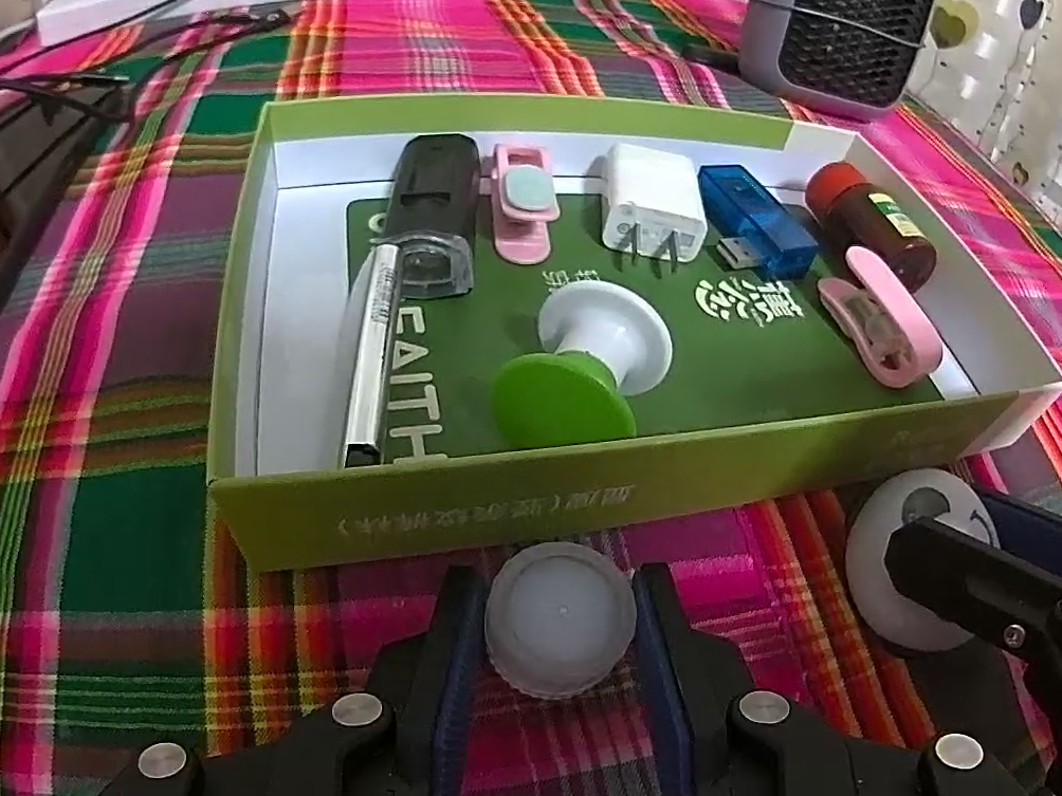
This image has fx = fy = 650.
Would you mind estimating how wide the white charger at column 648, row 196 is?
Width-wise, the white charger at column 648, row 196 comes in at 33 mm.
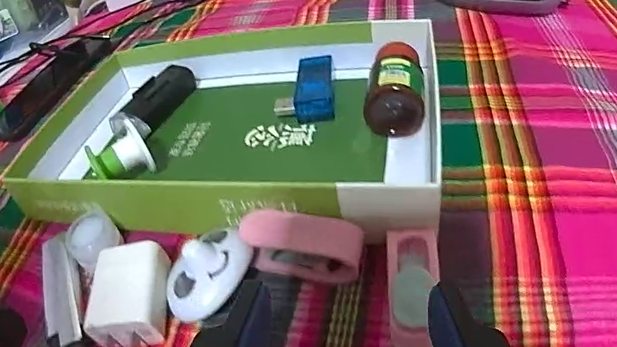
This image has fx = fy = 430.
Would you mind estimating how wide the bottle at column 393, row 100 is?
Width-wise, the bottle at column 393, row 100 comes in at 27 mm.
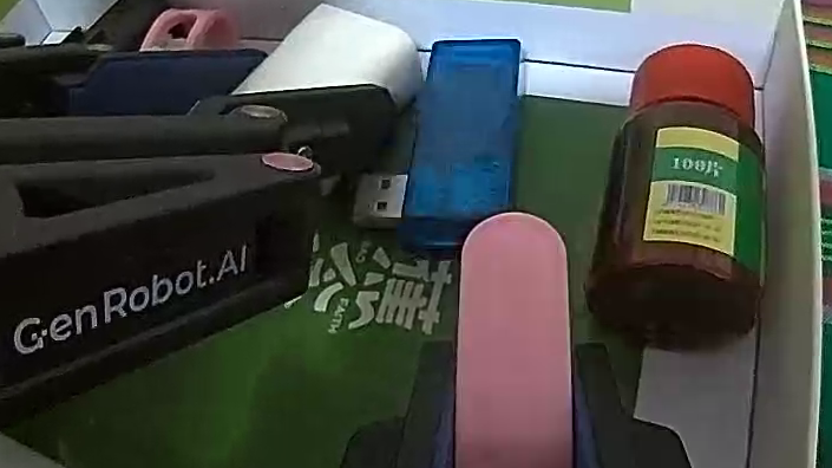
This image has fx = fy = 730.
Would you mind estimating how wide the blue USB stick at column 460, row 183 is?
Width-wise, the blue USB stick at column 460, row 183 comes in at 21 mm.
